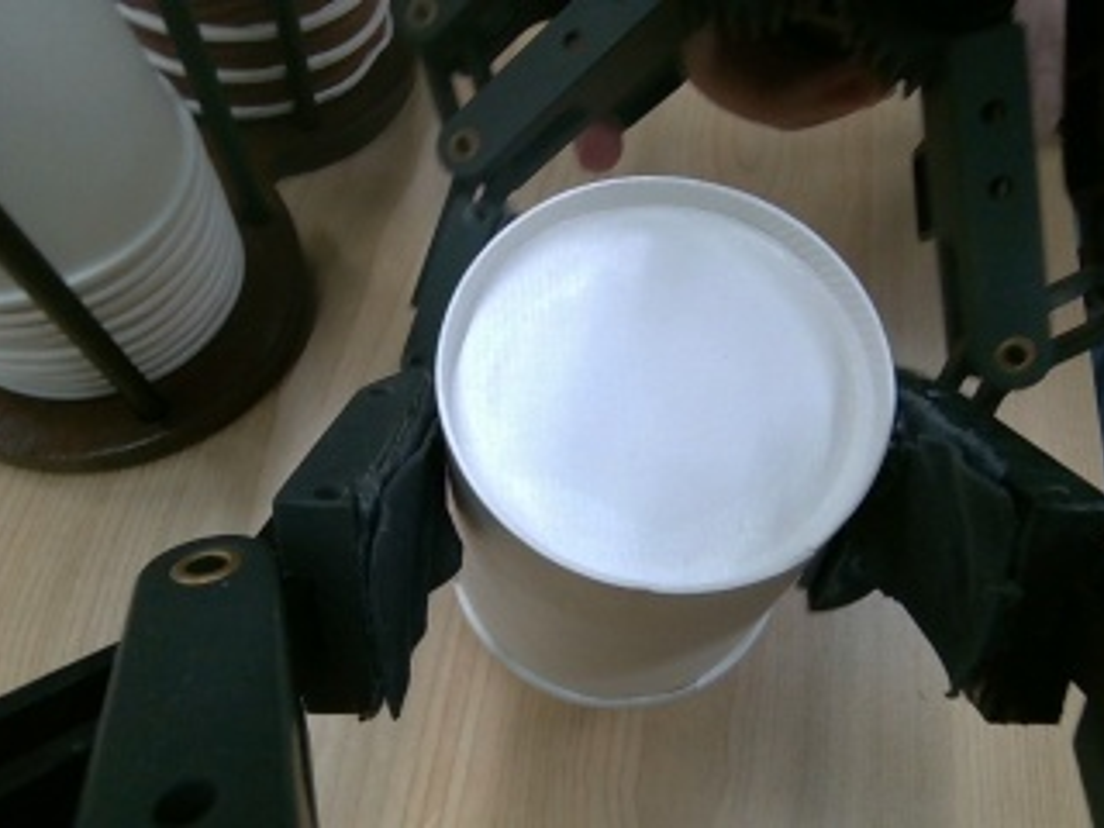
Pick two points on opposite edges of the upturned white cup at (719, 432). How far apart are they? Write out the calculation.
Real size ≈ 5.0 cm
Edge pixels: (449, 457), (892, 416)
Apparent size = √((892 − 449)² + (457 − 416)²) = 445 px
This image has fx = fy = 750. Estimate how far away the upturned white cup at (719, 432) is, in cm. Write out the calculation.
Depth = focal length × real size / apparent size = 750 × 5.0 / 445 = 8.4 cm
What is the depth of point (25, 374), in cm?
17.4
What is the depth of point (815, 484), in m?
0.08
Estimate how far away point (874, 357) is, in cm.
8.8
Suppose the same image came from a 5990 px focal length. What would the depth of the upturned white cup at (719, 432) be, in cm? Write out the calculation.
Depth = focal length × real size / apparent size = 5990 × 5.0 / 445 = 67.3 cm
